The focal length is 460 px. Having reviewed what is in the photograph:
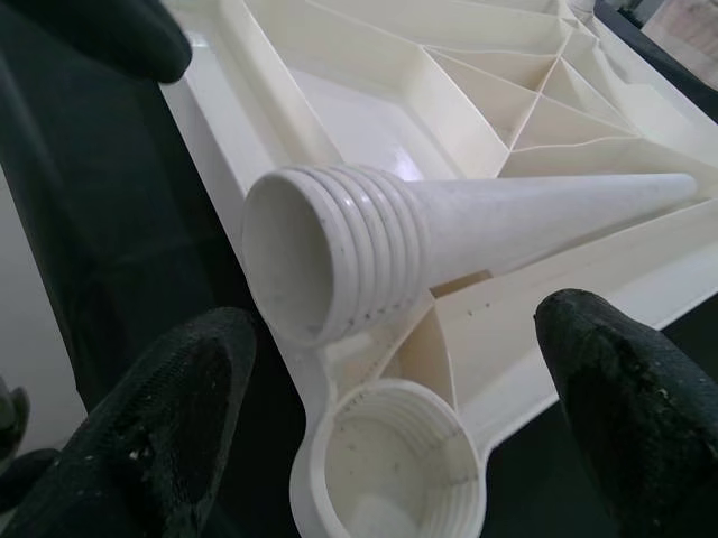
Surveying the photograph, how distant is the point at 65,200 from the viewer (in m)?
0.20

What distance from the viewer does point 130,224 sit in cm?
20.3

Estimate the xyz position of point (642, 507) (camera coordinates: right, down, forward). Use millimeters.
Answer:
(40, 34, 64)

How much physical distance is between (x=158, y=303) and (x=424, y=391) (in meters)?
0.12

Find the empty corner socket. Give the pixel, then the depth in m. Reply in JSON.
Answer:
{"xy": [387, 476], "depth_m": 0.152}

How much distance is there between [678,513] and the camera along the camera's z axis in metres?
0.06

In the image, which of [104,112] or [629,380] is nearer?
[629,380]

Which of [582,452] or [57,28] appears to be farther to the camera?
[57,28]

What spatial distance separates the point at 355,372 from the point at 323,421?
1.9 centimetres

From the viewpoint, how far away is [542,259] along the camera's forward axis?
0.20 meters

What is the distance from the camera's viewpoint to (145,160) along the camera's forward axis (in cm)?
22.1

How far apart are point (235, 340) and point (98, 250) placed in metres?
0.14

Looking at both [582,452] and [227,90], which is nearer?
[582,452]

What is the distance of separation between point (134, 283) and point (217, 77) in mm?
108

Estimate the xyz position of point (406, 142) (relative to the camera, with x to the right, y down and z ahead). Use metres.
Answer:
(0.027, -0.069, 0.259)

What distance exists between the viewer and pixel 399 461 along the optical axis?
15.4cm

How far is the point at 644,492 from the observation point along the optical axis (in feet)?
0.21

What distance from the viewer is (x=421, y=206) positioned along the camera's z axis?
0.385 feet
